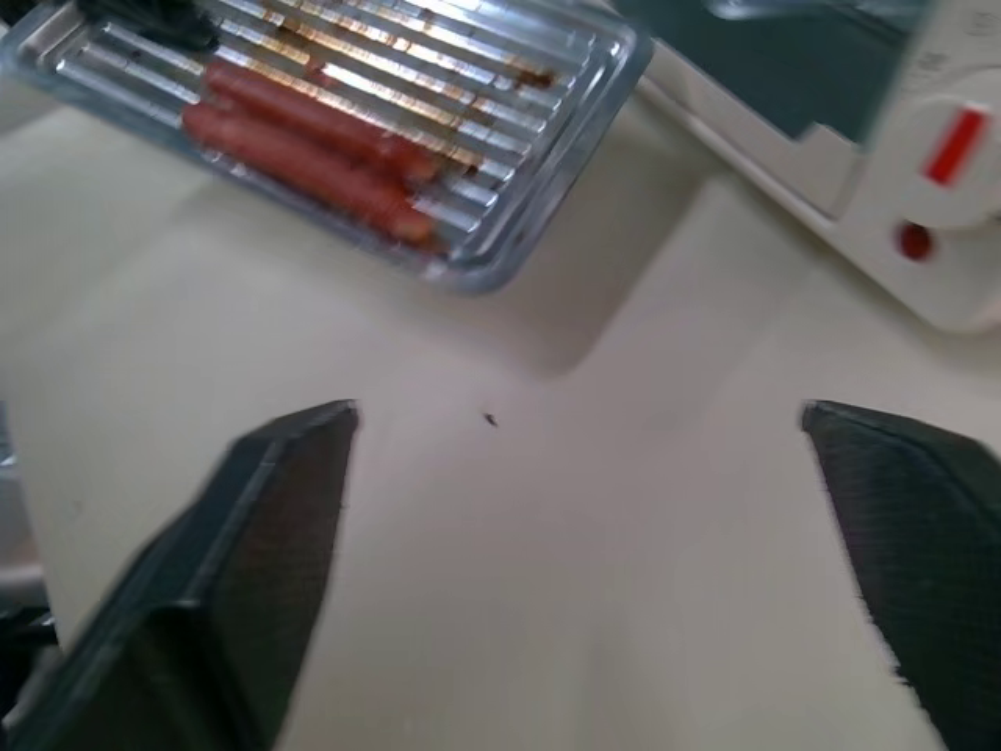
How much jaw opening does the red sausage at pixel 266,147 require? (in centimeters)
Roughly 1.9 centimeters.
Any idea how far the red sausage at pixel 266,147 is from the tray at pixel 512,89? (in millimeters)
Roughly 107 millimeters.
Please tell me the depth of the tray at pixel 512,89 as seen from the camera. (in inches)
Roughly 10.6 inches.
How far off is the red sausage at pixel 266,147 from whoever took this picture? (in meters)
Roughly 0.248 meters.
